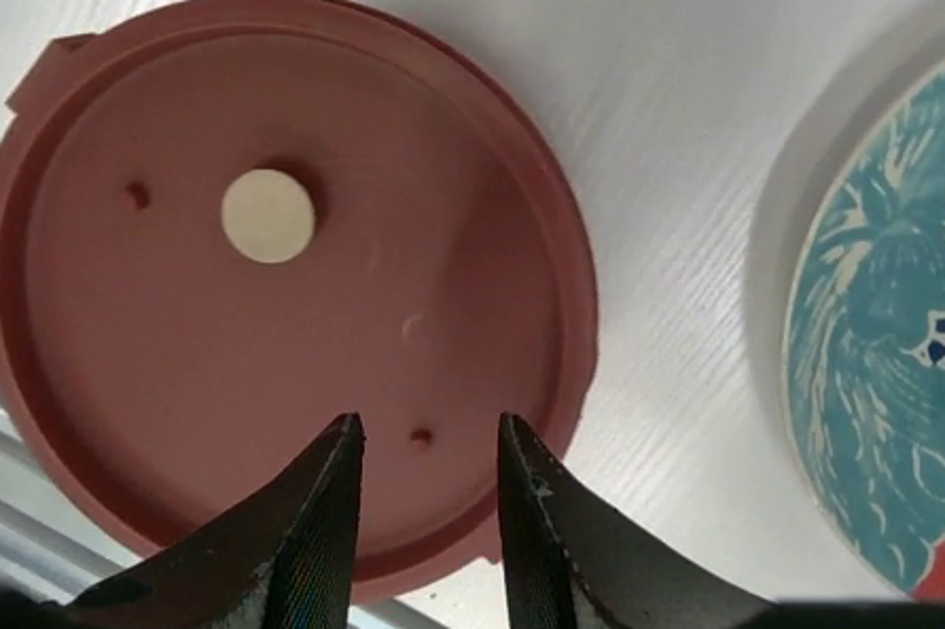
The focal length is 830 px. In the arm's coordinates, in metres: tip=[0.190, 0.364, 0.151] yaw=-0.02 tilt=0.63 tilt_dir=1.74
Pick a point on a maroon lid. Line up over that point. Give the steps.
Maroon lid: pixel (183, 320)
Spot straight below the gripper: (451, 351)
Gap right in the image ≈ -0.065 m
Gap up in the image ≈ 0.004 m
Image right, in the arm's axes = (cos(yaw), sin(yaw)) = (cos(-0.02), sin(-0.02)) = (1.000, -0.020)
Image up, in the arm's axes = (-sin(yaw), cos(yaw)) = (0.020, 1.000)
Move = gap right × image right + gap up × image up = -0.065 × (1.000, -0.020) + 0.004 × (0.020, 1.000) = (-0.065, 0.005) m
Goal = tip + move = (0.190, 0.364) + (-0.065, 0.005) = (0.125, 0.369) m
Length of the move = √((-0.065)² + 0.005²) = 0.065 m
Lined up already (within 0.02 m)? 0.065 ≥ 0.02, so no
